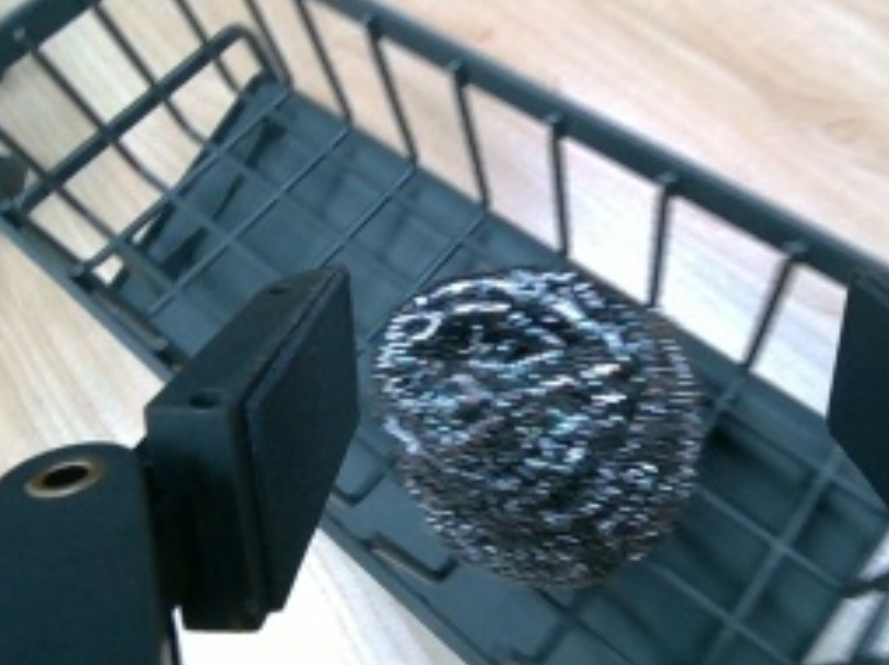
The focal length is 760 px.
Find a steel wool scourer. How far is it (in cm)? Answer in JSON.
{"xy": [537, 414], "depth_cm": 12.4}
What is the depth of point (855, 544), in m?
0.17
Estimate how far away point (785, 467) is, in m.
0.18
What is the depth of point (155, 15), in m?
0.34
